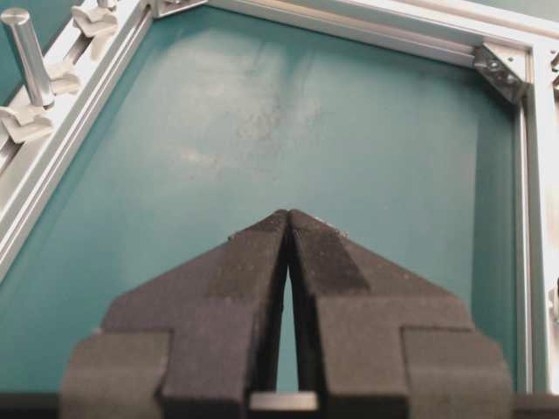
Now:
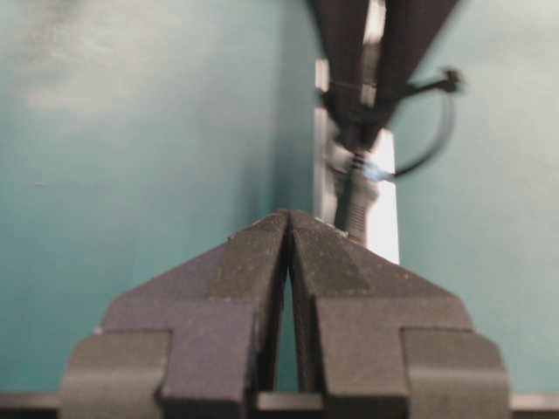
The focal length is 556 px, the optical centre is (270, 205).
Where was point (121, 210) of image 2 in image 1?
hidden
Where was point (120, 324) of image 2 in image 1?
on the gripper
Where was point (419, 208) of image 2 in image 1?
out of view
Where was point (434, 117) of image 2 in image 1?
out of view
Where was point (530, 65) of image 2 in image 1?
out of view
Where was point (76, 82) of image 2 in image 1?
[292, 163]
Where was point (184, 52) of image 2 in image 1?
[390, 151]
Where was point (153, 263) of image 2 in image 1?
hidden
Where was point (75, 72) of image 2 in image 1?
[292, 154]
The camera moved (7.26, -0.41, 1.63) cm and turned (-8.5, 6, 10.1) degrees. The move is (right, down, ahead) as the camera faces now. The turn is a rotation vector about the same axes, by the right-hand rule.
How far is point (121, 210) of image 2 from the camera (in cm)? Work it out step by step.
Match in image 1: hidden, so can't triangulate
Depth ~ 25.7 cm
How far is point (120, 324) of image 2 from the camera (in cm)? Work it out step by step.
Match in image 1: it moves with the camera, so can't triangulate
Depth ~ 7.5 cm
